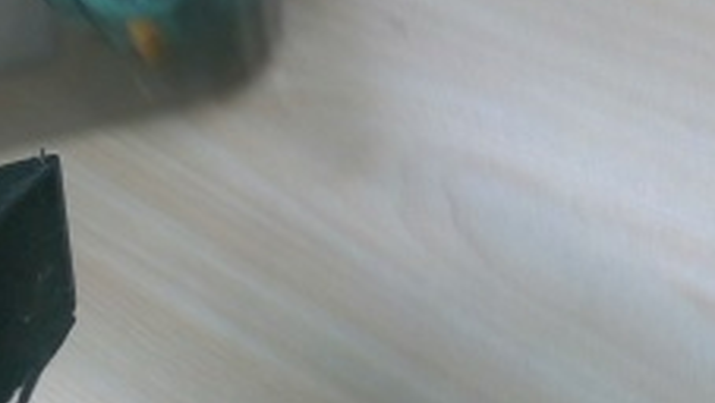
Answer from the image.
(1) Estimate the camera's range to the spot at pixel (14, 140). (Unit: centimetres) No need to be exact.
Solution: 21
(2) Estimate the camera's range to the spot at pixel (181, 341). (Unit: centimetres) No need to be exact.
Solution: 18
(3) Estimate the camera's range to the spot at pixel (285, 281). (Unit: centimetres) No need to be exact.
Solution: 19
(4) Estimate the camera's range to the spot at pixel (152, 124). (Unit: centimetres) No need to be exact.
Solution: 21
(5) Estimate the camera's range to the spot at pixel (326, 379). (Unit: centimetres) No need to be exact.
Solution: 18
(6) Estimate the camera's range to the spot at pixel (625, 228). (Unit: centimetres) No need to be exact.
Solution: 19
